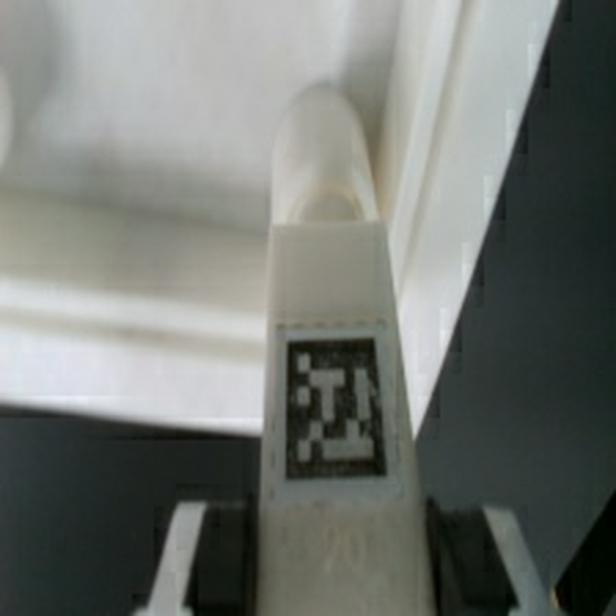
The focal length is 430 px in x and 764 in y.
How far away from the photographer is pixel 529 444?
0.734 feet

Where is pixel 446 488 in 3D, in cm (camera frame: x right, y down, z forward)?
(7.2, 5.6, 23.3)

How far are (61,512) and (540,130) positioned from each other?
23.5 cm

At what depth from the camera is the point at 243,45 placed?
130 millimetres

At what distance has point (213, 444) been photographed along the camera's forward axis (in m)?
0.207

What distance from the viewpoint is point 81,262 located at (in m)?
0.135

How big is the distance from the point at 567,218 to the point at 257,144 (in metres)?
0.120

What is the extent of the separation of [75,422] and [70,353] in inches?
2.59

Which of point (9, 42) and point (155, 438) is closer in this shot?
point (9, 42)

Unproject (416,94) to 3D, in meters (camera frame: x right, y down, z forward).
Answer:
(0.028, -0.032, 0.117)

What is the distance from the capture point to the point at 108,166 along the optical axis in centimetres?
14.2

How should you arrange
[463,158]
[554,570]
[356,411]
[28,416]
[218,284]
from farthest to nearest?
[554,570], [28,416], [218,284], [463,158], [356,411]

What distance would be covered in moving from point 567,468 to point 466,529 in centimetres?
20.2

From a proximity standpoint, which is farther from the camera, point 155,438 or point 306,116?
point 155,438

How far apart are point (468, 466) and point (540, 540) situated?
74 millimetres

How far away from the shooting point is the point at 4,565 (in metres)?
0.235

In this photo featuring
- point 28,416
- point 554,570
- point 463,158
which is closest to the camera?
point 463,158

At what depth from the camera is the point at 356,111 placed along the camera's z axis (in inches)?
5.53

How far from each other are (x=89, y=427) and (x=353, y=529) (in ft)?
0.540

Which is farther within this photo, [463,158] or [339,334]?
[463,158]

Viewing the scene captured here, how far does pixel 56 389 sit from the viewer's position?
143 mm

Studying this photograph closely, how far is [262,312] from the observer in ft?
0.466

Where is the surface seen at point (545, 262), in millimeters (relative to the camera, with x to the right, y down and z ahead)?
(94, -9, 176)
